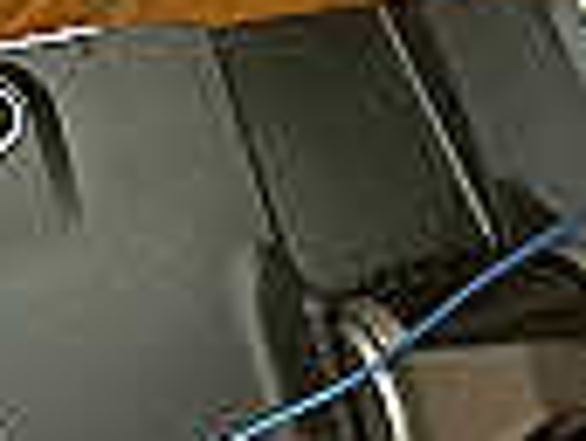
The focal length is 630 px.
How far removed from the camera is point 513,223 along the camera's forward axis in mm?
515

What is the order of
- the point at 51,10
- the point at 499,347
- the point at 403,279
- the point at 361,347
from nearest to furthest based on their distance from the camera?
the point at 499,347 < the point at 361,347 < the point at 403,279 < the point at 51,10

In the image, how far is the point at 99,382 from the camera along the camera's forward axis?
380mm

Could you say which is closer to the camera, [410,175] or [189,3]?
[410,175]

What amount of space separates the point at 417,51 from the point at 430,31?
20 mm

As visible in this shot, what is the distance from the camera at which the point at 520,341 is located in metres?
0.289

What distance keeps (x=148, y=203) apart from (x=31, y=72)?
0.380 ft

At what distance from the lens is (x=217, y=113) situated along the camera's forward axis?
438 mm

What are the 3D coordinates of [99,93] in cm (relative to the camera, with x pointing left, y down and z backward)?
(13.0, -8.6, -41.7)

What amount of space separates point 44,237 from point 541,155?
402 millimetres

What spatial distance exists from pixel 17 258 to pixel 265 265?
0.156 m

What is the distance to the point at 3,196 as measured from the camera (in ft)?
1.273

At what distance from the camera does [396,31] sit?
0.538 m

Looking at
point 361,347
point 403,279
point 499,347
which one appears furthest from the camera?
point 403,279

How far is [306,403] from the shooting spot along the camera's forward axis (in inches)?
14.88

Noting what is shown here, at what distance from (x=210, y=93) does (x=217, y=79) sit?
12 mm

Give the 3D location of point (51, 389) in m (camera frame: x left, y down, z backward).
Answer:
(0.147, 0.103, -0.374)

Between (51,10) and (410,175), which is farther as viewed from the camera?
(51,10)

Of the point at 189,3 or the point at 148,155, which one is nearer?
the point at 148,155

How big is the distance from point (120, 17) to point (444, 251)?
489 millimetres

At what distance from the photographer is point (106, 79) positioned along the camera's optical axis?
16.55 inches

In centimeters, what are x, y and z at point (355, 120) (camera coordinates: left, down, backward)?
(-5.1, -8.3, -52.2)

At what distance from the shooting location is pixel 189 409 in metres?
0.385
